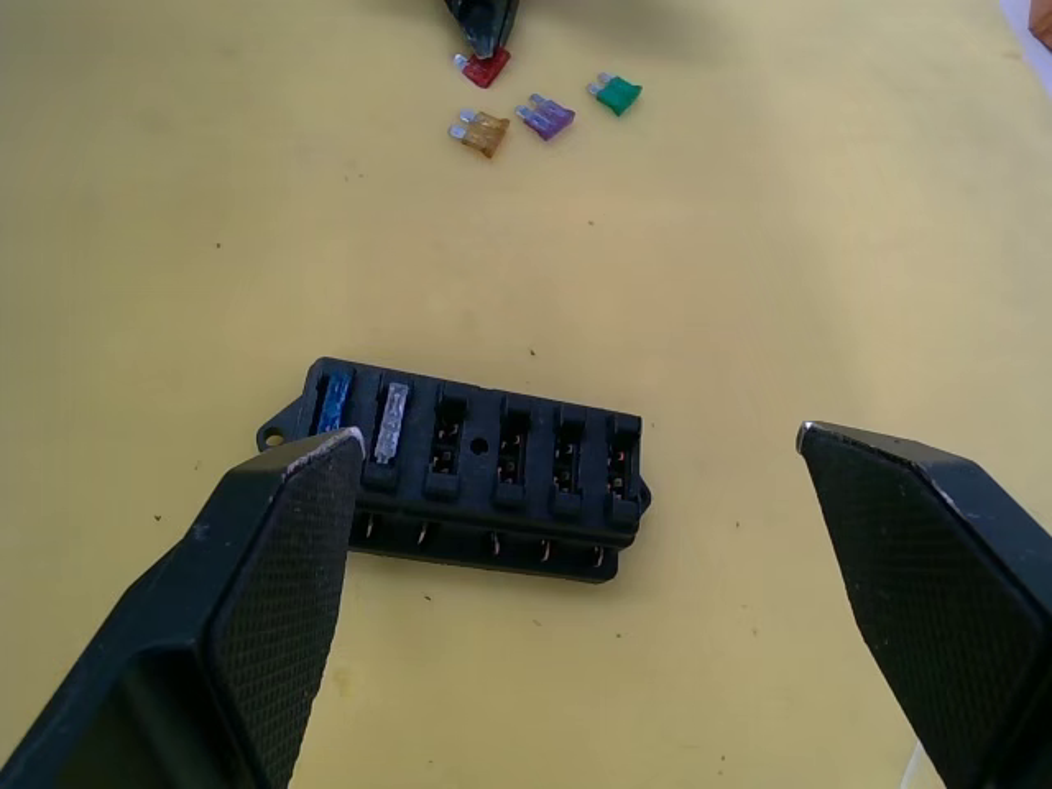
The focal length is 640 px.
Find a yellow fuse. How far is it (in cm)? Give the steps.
Pixel: (484, 130)
Edges: (461, 118), (500, 139)
Size in pixels = sqrt((500 - 461)^2 + (139 - 118)^2) = 44 px
Physical size ≈ 1.7 cm
Depth = focal length * physical size / size in pixels = 640 * 1.7 / 44 = 24.7 cm
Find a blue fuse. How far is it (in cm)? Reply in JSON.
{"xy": [549, 115], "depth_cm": 24.9}
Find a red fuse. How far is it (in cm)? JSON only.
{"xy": [480, 69], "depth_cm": 24.9}
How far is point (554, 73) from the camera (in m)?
0.263
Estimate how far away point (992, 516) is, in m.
0.067
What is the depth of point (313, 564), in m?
0.081
